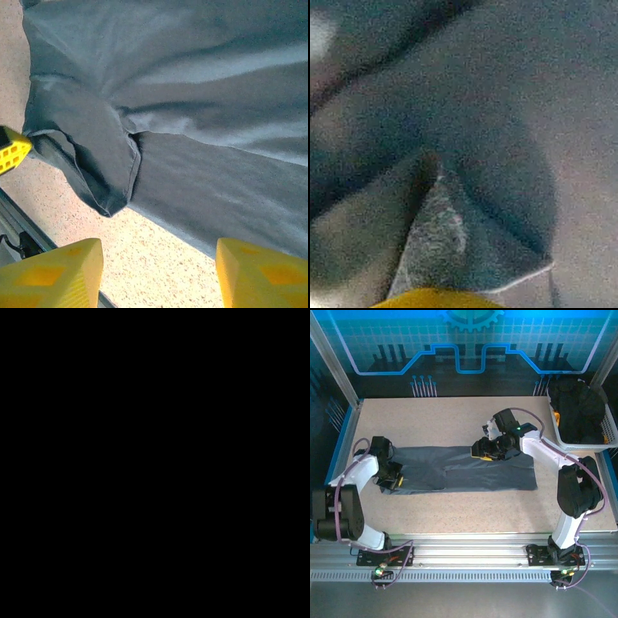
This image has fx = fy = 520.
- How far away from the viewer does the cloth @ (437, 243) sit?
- 3.9 inches from the camera.
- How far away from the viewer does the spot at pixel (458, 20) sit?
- 3.9 inches from the camera.
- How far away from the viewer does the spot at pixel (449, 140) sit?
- 4.5 inches from the camera.
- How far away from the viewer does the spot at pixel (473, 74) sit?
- 4.2 inches from the camera.
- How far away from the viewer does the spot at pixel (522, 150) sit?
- 4.8 inches from the camera.
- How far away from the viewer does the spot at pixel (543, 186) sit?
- 5.0 inches from the camera.
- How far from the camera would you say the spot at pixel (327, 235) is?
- About 4.3 inches from the camera.
